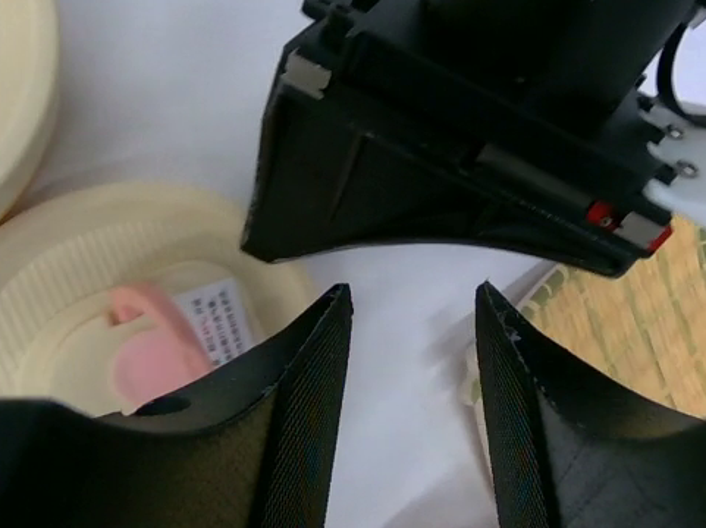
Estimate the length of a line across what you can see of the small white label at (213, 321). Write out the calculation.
Actual size ≈ 1.7 cm
Edge pixels: (194, 331), (243, 307)
Size in pixels = √((243 - 194)² + (331 - 307)²) = 55 px
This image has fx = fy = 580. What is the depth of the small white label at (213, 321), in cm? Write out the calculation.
Depth = focal length × actual size / size in pixels = 580 × 1.7 / 55 = 17.9 cm
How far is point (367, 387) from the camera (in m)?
0.23
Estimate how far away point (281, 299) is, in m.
0.20
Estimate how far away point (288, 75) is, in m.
0.12
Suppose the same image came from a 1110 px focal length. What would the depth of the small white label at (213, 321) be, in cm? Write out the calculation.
Depth = focal length × actual size / size in pixels = 1110 × 1.7 / 55 = 34.3 cm
